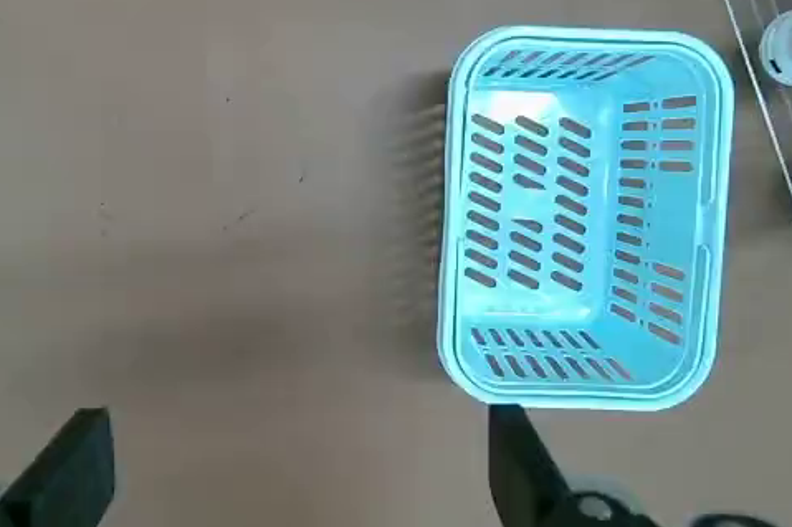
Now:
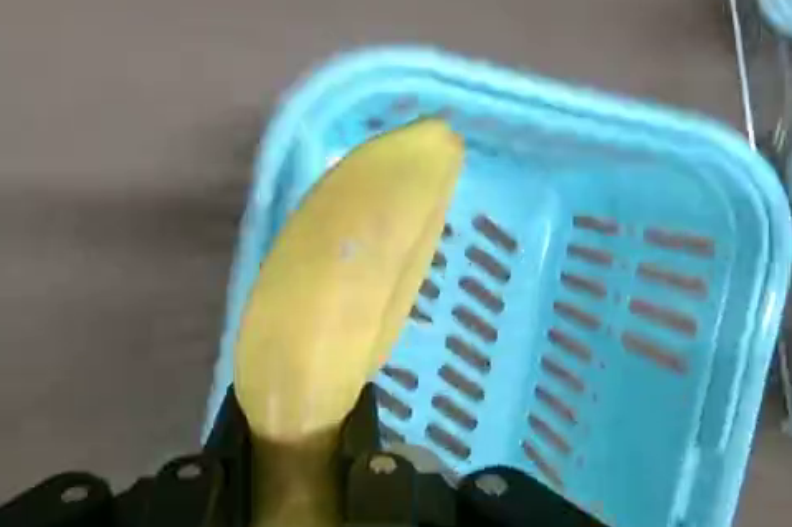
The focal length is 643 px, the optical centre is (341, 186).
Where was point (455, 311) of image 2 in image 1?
[558, 179]
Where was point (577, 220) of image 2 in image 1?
[626, 107]
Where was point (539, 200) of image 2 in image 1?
[600, 100]
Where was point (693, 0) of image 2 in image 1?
out of view
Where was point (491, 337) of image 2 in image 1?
[584, 192]
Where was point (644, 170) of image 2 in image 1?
[651, 66]
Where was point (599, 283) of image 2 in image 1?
[643, 140]
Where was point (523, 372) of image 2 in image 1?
[609, 210]
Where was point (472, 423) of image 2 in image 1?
[581, 249]
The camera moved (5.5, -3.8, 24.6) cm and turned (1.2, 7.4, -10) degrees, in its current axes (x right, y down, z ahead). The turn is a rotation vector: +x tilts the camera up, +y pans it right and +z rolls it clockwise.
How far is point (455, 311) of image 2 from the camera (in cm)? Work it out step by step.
In image 1: (558, 179)
Lens distortion: small
Without the rotation = (558, 179) rotated by (-1.2, -7.4, 10) degrees = (466, 222)
Shift in y = 222 - 311 = -89 px
Pixels from centre = 222 - 186 = 36 px
Depth = (focal length * move down - pixels from centre * move ahead) / shift = (643 * (-3.8) - 36 * 24.6) / (-89) = (-2443.4 - 885.6) / (-89) = -3329 / (-89) = 37.4 cm
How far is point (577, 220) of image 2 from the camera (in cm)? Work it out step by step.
In image 1: (626, 107)
Lens distortion: small
Without the rotation = (626, 107) rotated by (-1.2, -7.4, 10) degrees = (539, 165)
Shift in y = 165 - 220 = -55 px
Pixels from centre = 165 - 186 = -21 px
Depth = (focal length * move down - pixels from centre * move ahead) / shift = (643 * (-3.8) - (-21) * 24.6) / (-55) = (-2443.4 - (-516.6)) / (-55) = -1926.8 / (-55) = 35.0 cm
